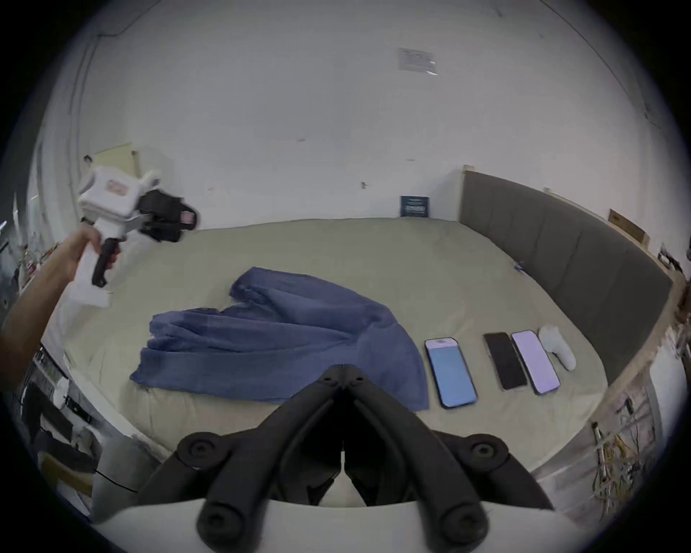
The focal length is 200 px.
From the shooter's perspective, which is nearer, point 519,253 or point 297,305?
point 297,305

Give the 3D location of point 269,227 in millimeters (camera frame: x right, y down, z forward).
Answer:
(-421, -274, 1069)

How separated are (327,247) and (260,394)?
1.933ft

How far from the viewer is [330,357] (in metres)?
0.357

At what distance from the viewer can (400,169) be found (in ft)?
3.405

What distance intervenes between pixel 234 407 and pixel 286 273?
0.389 m

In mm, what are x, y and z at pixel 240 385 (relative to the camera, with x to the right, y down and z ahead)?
(-189, 195, 306)

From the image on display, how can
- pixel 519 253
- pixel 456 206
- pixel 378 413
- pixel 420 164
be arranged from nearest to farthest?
1. pixel 378 413
2. pixel 519 253
3. pixel 420 164
4. pixel 456 206

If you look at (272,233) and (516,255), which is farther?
(272,233)

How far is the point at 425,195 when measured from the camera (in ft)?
3.642

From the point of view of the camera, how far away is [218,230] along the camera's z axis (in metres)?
1.094

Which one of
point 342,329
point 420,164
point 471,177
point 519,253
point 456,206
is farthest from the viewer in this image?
point 456,206

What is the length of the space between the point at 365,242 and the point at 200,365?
706mm

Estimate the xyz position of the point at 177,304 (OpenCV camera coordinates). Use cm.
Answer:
(-52.6, 8.7, 49.7)

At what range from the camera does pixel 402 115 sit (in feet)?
2.834

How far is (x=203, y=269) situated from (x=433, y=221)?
114.2 centimetres

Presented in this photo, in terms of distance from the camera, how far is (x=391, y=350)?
1.193 ft

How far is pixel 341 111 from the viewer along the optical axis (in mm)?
864

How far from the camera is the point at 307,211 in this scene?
117.6cm

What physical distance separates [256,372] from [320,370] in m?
0.122

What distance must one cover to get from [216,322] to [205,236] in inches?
35.80

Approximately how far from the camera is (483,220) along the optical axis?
806mm
